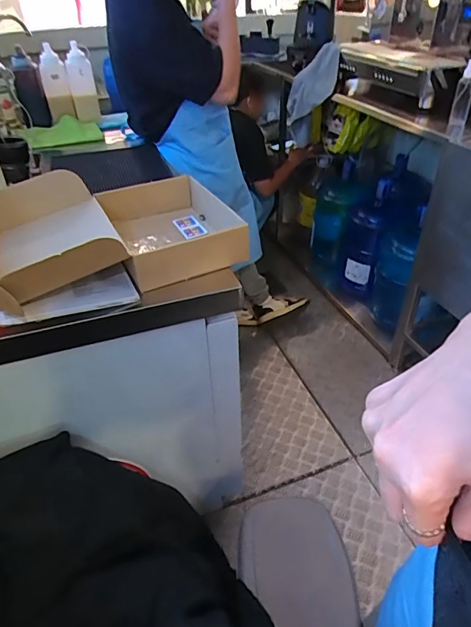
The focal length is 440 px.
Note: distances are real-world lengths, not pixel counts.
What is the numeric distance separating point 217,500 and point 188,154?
93.4 cm

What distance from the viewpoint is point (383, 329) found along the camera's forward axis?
179.8cm

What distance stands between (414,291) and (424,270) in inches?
3.15

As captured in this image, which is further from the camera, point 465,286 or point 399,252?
point 399,252

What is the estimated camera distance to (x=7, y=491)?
2.247 ft

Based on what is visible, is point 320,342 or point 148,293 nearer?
point 148,293

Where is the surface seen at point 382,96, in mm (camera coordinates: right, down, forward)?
(609, -899, 1832)

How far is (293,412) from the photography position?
1.509 m

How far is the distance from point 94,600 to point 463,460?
63.1 centimetres

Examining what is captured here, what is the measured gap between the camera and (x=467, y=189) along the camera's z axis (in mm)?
1262

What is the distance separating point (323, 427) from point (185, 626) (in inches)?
38.23

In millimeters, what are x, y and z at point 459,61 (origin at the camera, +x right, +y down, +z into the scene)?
(664, -748, 1311)

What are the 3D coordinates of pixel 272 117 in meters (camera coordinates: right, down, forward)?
(0.201, -1.063, 2.390)

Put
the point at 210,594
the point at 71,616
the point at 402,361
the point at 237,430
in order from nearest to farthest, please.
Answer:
1. the point at 71,616
2. the point at 210,594
3. the point at 237,430
4. the point at 402,361

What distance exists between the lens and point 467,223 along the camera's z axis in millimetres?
1324

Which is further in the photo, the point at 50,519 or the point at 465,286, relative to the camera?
the point at 465,286

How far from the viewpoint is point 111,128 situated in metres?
1.437

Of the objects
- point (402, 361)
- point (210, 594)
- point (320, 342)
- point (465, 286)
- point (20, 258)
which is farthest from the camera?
point (320, 342)

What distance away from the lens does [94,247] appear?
0.621 metres

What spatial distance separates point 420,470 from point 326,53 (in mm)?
1782

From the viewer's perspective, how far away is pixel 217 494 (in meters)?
1.101

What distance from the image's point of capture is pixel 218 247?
74.9 cm

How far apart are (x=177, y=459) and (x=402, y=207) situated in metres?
1.327
